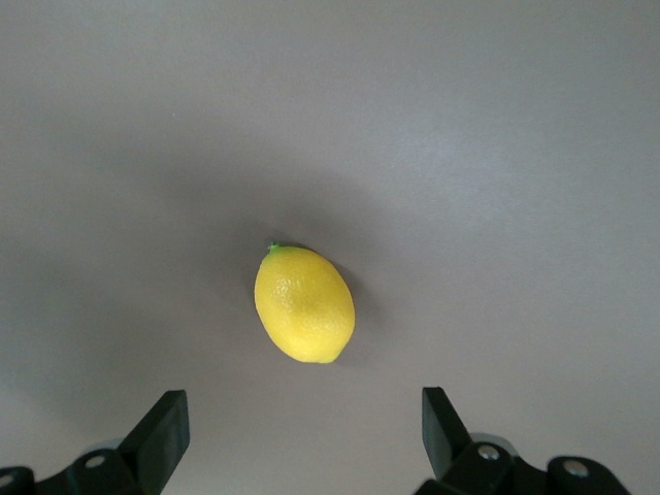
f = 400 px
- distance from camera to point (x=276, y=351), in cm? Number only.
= 32.7
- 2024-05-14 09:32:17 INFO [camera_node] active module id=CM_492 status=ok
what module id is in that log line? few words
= CM_492
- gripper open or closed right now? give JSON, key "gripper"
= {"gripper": "open"}
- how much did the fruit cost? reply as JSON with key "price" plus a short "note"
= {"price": null, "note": "can't tell the price from a photo"}
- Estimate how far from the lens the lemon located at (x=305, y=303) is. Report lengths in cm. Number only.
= 26.3
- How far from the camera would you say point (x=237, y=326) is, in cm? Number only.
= 32.6
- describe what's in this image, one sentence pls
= A single yellow lemon sits on a plain grey surface, with two black gripper fingers reaching in from the bottom of the frame.
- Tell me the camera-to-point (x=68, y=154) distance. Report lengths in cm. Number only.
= 31.1
